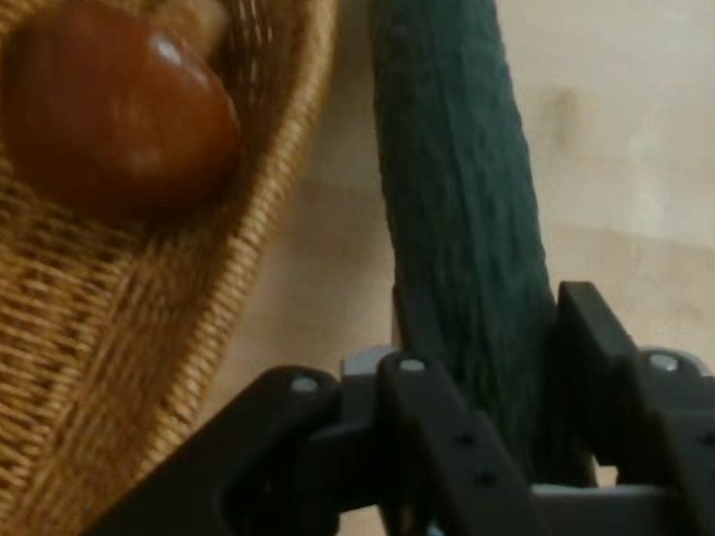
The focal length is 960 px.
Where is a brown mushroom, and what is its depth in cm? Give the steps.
Position in the image: (114, 116)
Edge pixels: (105, 3), (130, 221)
Apparent size = √((130 - 105)² + (221 - 3)²) = 219 px
True size ≈ 6.2 cm
Depth = focal length · true size / apparent size = 960 · 6.2 / 219 = 27.2 cm
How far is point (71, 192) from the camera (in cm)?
27.1
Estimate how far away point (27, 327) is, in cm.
30.2
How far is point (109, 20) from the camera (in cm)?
26.5
